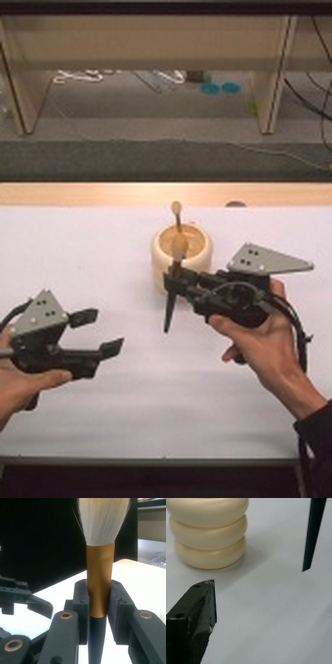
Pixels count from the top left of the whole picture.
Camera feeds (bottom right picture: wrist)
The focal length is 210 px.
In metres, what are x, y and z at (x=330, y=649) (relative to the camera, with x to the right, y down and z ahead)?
(0.086, 0.073, 0.215)

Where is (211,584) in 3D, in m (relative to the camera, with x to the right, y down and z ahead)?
(-0.018, 0.002, 0.101)

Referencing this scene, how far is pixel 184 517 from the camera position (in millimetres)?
235

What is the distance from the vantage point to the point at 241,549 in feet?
0.97

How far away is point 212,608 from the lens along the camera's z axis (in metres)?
0.10

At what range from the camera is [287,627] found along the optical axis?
233 millimetres

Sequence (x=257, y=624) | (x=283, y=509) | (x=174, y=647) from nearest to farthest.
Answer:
(x=174, y=647)
(x=257, y=624)
(x=283, y=509)

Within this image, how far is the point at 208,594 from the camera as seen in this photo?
0.308 feet

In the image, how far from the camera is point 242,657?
0.677 feet

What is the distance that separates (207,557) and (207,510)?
2.49 inches

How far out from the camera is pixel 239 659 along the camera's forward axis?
205 mm

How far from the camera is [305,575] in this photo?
0.975ft

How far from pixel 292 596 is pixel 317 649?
75 mm

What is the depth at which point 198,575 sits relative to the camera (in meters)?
0.29

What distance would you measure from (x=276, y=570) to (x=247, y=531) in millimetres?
113

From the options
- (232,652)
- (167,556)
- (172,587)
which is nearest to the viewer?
(232,652)

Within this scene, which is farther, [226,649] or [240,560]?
[240,560]

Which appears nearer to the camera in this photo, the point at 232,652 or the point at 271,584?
the point at 232,652

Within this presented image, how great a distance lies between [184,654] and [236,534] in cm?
21.0

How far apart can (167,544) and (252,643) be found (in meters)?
0.21

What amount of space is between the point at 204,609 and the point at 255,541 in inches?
10.89

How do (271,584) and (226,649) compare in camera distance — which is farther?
(271,584)

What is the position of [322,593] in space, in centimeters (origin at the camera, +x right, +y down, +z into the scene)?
(9.9, 1.7, 27.3)
